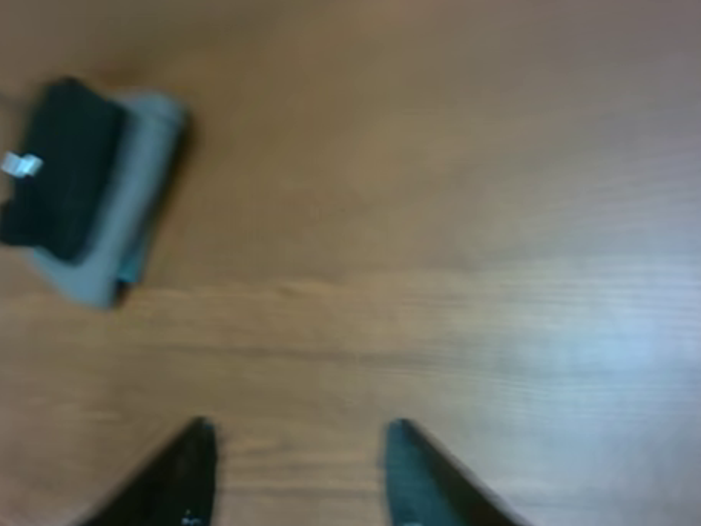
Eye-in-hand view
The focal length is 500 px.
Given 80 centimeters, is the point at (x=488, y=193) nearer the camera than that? Yes
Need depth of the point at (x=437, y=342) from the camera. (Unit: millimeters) 440 millimeters
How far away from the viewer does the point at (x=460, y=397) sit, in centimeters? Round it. 42 centimeters
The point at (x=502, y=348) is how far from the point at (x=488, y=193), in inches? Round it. 5 inches
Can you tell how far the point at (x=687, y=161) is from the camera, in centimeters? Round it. 38 centimeters
